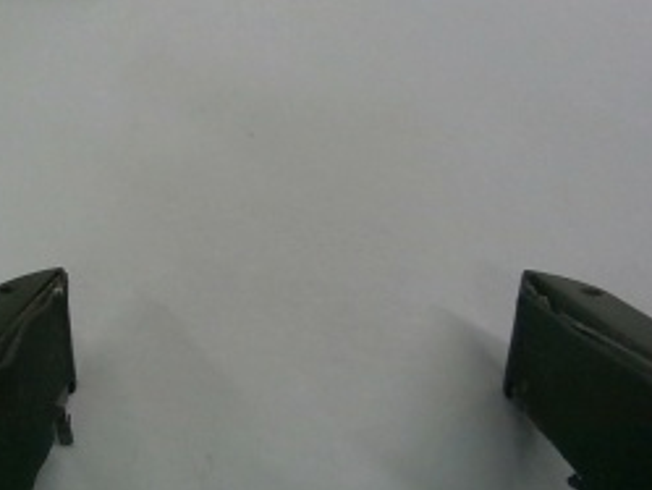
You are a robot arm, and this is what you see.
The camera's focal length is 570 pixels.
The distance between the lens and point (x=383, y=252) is 121mm.
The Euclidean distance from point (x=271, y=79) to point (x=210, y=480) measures 94mm.
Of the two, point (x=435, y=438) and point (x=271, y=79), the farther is point (x=271, y=79).
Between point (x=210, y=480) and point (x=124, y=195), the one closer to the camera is point (x=210, y=480).
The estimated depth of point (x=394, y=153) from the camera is 134mm.
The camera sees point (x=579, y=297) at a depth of 85mm.
